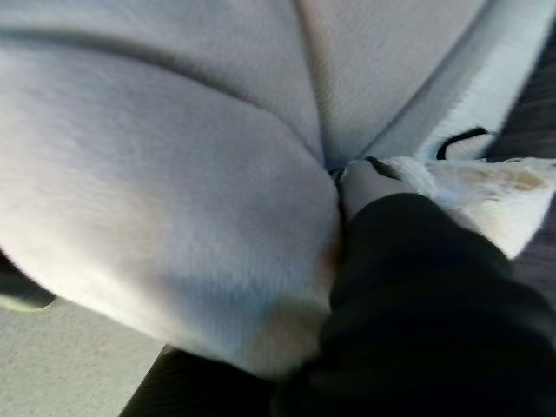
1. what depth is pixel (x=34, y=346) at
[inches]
Maybe 12.7 inches.
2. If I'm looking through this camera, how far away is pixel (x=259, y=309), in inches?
Approximately 2.4 inches.
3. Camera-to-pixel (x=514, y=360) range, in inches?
Approximately 1.6 inches.
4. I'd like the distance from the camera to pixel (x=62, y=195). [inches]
2.2 inches, roughly.
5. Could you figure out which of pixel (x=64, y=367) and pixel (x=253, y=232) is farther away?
Pixel (x=64, y=367) is further away.
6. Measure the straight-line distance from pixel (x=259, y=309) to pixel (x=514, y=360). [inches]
Roughly 1.8 inches in a straight line.
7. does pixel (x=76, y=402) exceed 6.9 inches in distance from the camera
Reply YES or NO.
YES
